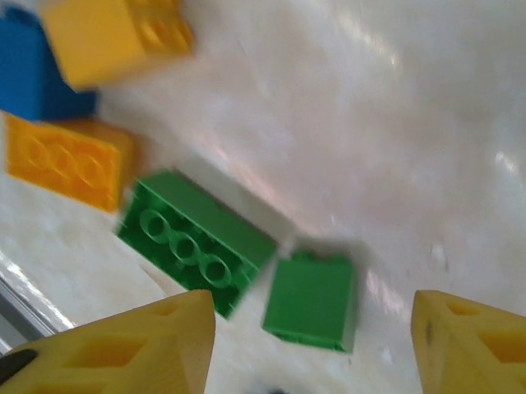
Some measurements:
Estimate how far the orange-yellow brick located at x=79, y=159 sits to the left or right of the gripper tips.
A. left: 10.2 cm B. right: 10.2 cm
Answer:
A.
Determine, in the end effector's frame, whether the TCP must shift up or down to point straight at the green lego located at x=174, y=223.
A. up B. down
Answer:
B.
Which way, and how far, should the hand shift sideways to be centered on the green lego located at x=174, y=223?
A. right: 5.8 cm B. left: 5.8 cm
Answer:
B.
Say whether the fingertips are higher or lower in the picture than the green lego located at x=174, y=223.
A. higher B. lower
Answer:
B.
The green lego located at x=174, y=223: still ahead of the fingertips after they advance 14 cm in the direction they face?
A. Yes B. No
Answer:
B.
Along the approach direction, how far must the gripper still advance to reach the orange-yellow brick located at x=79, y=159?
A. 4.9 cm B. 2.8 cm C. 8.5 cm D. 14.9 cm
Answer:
C.
